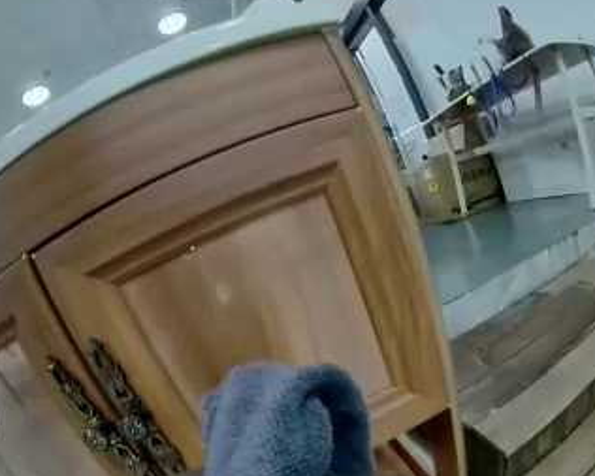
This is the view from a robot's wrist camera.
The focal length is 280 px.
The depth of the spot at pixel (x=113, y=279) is 7 inches.
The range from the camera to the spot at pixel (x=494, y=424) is 14 inches.
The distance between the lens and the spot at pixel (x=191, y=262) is 8 inches.
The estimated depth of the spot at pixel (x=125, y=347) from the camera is 7 inches.
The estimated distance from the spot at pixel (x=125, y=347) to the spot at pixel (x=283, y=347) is 5 inches.
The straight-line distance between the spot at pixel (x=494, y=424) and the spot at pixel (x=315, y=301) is 17 inches.
